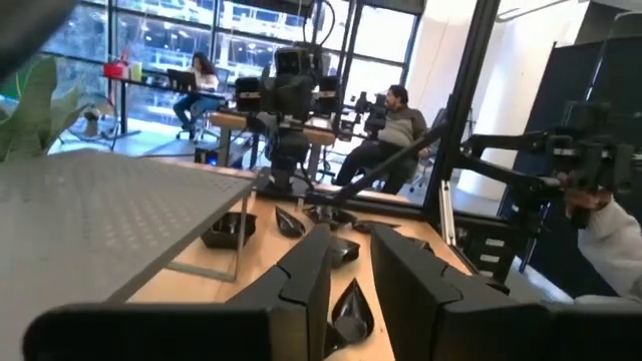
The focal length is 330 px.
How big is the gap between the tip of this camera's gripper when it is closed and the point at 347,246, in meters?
0.42

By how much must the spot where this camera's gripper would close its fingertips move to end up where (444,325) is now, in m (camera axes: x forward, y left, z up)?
(-0.053, -0.011, -0.006)

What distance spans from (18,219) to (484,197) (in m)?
4.42

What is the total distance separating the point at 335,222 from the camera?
0.65 meters

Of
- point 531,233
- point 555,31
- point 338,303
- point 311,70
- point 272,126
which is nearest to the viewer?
point 338,303

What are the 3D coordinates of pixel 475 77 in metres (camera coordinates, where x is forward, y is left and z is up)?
(0.691, -0.327, 0.227)

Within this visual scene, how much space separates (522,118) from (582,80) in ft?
3.94

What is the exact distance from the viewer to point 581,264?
84.42 inches

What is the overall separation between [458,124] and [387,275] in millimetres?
702

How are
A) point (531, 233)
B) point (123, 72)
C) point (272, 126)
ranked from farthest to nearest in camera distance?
point (123, 72) → point (531, 233) → point (272, 126)

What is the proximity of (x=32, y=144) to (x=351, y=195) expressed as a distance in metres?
0.56

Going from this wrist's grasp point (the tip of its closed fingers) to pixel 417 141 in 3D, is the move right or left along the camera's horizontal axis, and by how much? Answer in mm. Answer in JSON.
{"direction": "right", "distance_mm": 202}

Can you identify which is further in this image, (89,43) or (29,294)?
(89,43)

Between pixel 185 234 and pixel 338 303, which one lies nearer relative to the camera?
pixel 185 234

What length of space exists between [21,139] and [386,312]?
1.453 ft

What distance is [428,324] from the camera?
0.06 meters

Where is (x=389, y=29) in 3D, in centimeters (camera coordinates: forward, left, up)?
(392.3, -80.7, 187.2)

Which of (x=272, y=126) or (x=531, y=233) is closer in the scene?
(x=272, y=126)

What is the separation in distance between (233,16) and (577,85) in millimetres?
3767

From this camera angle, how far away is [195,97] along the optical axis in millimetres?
4079

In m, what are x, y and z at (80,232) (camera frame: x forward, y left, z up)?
(0.219, 0.165, -0.033)

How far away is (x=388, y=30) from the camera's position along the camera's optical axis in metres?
3.92

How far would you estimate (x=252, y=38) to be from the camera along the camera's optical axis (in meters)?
4.20

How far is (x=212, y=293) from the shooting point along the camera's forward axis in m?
0.39

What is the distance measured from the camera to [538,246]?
2.50m

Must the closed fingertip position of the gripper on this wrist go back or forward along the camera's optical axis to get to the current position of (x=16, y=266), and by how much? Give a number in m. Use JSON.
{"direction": "forward", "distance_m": 0.065}

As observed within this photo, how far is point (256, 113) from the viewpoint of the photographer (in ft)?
1.93
